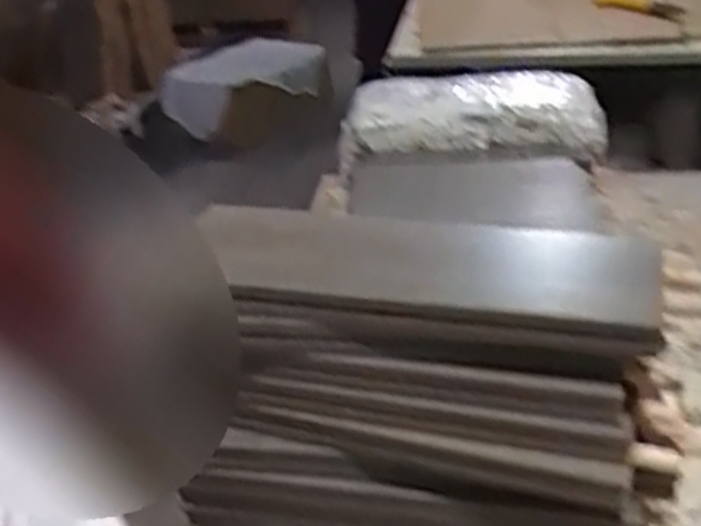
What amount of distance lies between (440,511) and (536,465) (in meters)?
0.053

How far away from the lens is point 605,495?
349 millimetres

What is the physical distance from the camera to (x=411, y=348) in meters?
0.359

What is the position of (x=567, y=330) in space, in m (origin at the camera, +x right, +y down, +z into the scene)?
(0.079, 0.025, 0.332)

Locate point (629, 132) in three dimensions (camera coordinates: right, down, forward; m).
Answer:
(0.626, -0.293, 2.033)

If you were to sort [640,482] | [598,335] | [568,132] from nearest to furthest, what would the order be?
[598,335], [640,482], [568,132]

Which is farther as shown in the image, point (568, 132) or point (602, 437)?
point (568, 132)

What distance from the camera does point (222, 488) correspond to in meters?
0.415

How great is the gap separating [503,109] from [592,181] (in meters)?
0.123

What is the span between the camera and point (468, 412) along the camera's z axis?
36.1 centimetres

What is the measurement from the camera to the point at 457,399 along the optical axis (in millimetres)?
361

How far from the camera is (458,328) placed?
345 mm

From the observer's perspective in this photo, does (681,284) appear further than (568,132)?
No

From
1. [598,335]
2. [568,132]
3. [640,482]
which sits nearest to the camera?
[598,335]

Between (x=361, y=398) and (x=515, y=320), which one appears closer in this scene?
(x=515, y=320)

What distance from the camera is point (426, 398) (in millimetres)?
364

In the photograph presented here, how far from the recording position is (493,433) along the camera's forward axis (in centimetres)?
35.9

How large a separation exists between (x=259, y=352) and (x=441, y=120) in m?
0.565

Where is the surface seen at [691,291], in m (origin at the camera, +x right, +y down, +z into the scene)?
(0.134, 0.011, 0.355)

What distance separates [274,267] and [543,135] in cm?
55.7

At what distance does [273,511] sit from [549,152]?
544 mm

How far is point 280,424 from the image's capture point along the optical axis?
1.303ft

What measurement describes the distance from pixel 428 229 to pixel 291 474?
0.124 m
